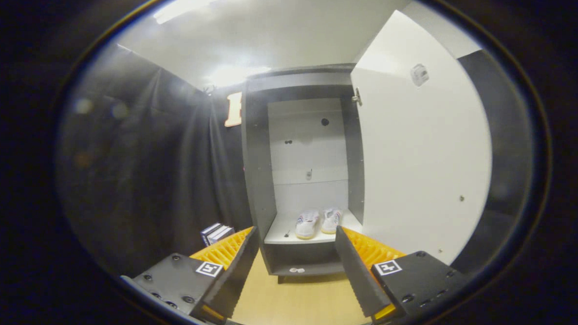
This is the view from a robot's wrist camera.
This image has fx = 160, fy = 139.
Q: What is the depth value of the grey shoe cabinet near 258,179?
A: From where the picture was taken, the grey shoe cabinet near 258,179 is about 514 millimetres away.
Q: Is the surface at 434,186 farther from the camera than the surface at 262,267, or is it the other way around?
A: Of the surface at 434,186 and the surface at 262,267, the camera is farther from the surface at 262,267.
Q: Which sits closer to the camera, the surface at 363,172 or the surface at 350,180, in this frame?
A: Comparing how far the surface at 363,172 and the surface at 350,180 are from the camera, the nearer is the surface at 363,172.
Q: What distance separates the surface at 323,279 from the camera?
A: The range from the camera to the surface at 323,279 is 514 millimetres.
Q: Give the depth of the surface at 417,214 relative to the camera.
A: The surface at 417,214 is at a depth of 193 millimetres.
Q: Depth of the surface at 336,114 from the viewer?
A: In this image, the depth of the surface at 336,114 is roughly 699 millimetres.
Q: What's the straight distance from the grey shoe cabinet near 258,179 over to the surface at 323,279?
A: The surface at 323,279 lies at a distance from the grey shoe cabinet near 258,179 of about 589 millimetres.
